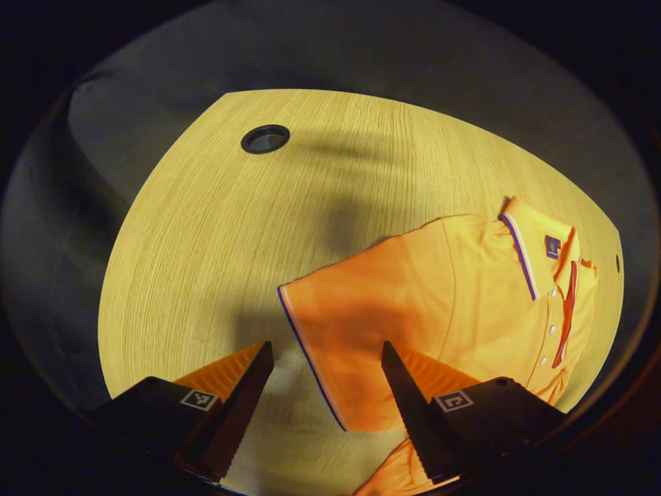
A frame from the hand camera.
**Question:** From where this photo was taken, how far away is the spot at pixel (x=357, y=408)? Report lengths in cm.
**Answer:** 13.0 centimeters.

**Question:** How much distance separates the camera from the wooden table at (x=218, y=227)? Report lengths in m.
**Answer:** 0.186 meters.

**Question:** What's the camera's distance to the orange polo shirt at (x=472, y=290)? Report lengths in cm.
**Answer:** 16.3 centimeters.

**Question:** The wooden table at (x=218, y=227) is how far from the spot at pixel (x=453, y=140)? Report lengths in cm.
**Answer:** 31.2 centimeters.

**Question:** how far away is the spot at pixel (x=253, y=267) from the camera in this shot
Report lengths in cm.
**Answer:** 17.3 centimeters.

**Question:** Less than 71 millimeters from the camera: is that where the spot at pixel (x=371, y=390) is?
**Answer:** No.

